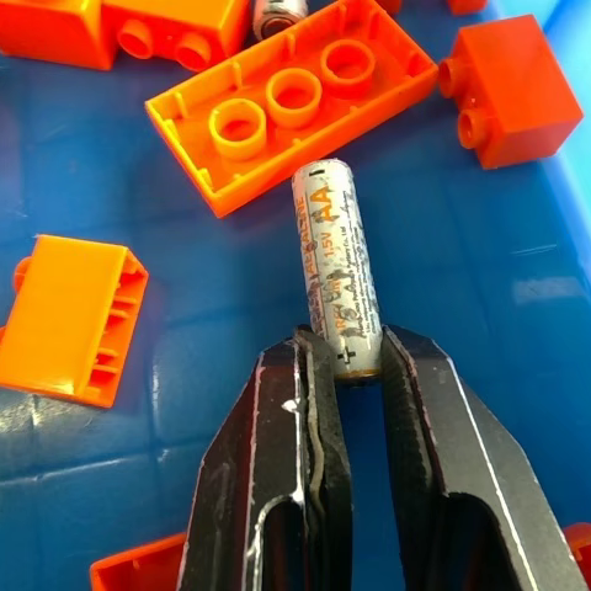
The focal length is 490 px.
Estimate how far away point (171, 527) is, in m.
0.095
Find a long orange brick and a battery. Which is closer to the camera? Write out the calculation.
Long orange brick: pixel (298, 100), depth ≈ 11.7 cm
Battery: pixel (336, 272), depth ≈ 9.5 cm
Comparison: 9.5 < 11.7
Closer: battery
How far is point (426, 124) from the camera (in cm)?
12.3
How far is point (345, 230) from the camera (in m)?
0.098
